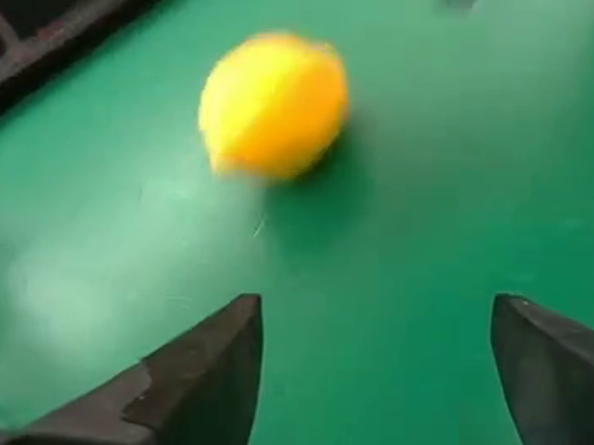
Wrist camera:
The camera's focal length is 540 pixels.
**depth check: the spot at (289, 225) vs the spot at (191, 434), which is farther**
the spot at (289, 225)

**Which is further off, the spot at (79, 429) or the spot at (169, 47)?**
the spot at (169, 47)

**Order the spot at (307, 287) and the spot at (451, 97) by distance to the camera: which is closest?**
the spot at (307, 287)

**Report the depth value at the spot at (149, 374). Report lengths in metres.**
about 0.072 m

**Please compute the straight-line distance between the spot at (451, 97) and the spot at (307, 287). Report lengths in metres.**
about 0.105 m

